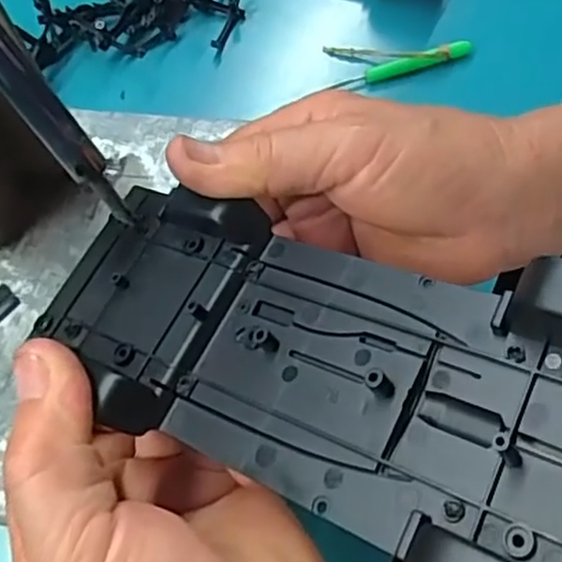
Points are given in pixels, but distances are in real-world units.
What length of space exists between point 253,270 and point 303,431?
5.7 centimetres

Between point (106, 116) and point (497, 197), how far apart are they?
22.7cm

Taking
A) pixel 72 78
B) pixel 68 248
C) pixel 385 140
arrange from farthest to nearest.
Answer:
pixel 72 78 > pixel 68 248 > pixel 385 140

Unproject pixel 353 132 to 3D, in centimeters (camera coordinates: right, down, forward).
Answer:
(2.3, -4.7, 21.5)

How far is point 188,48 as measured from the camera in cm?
39.8

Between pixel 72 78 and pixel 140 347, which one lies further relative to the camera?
pixel 72 78

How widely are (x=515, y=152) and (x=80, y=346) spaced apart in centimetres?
15.7

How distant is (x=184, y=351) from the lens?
0.220 meters

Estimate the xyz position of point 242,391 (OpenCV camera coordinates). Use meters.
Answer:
(-0.010, 0.031, 0.207)

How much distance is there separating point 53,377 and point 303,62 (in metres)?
0.250

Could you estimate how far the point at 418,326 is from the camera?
19.0 cm

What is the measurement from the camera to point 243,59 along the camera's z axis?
15.71 inches

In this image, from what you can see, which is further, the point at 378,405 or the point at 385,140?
the point at 385,140

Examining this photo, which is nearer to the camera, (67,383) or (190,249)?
(67,383)

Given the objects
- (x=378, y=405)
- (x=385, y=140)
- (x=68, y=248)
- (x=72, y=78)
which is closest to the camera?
(x=378, y=405)

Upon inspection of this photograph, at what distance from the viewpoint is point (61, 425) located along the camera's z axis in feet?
0.655

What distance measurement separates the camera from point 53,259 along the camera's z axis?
1.117ft

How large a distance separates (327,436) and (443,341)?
39 millimetres

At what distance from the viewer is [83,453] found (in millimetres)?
200

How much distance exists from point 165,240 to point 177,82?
0.569 feet

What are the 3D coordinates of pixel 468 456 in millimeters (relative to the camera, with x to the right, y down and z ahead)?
(45, 41, 167)

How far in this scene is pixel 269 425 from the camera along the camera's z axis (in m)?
0.197

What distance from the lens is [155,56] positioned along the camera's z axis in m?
0.396
